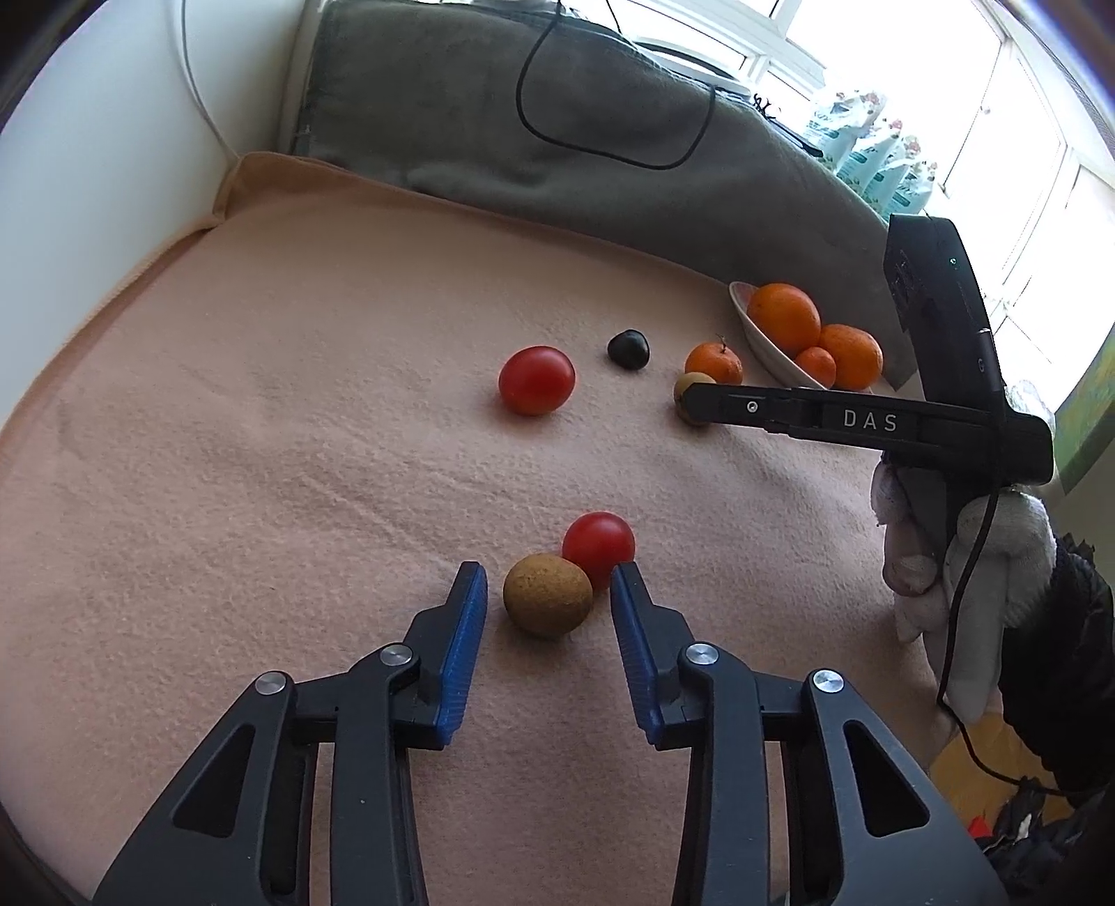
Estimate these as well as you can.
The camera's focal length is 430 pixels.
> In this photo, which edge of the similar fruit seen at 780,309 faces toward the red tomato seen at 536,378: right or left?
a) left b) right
a
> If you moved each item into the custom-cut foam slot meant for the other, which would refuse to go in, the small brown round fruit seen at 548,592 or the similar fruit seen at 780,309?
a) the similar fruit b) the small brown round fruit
a
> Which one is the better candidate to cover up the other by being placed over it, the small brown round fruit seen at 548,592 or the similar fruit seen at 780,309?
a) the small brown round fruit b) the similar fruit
b
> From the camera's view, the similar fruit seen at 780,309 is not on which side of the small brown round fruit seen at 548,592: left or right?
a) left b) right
a
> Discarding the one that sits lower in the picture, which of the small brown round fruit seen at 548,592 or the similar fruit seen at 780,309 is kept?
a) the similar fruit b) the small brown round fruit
a
